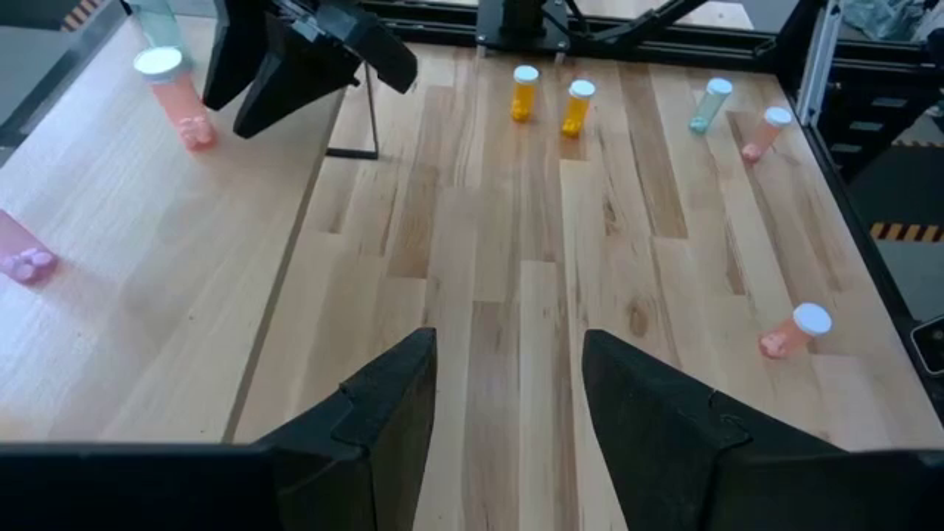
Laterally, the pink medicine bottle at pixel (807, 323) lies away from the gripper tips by 0.258 meters right.
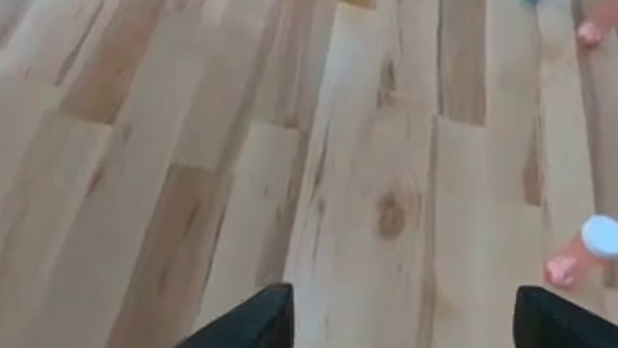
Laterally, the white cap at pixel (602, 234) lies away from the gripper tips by 0.137 meters right.
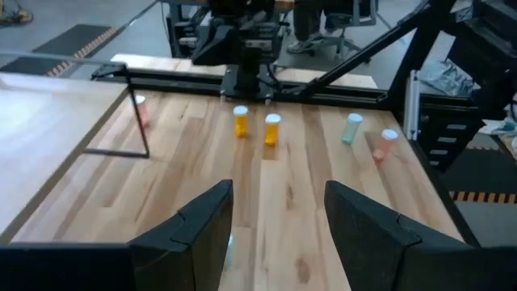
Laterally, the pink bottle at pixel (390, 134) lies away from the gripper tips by 0.232 meters right.
